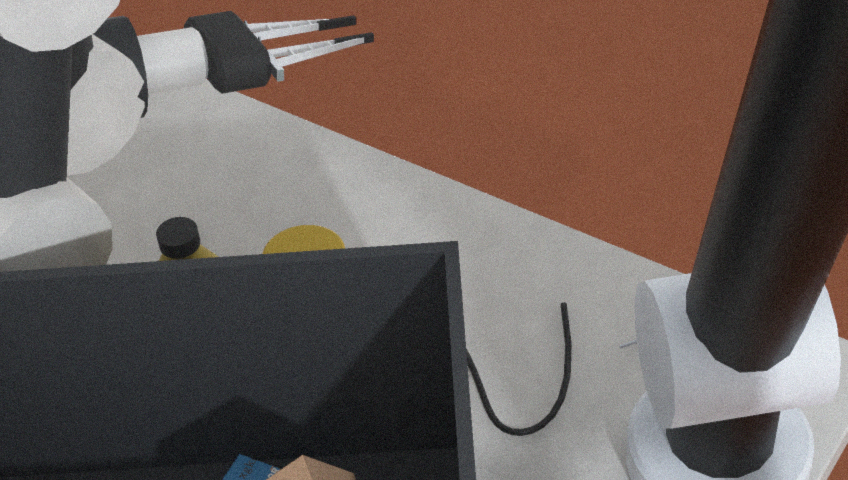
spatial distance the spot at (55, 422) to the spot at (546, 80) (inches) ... 76
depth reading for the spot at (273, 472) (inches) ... 41
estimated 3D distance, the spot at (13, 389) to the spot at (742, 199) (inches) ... 22
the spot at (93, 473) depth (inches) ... 45
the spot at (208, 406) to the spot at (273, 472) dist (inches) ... 3
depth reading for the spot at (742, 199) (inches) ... 32
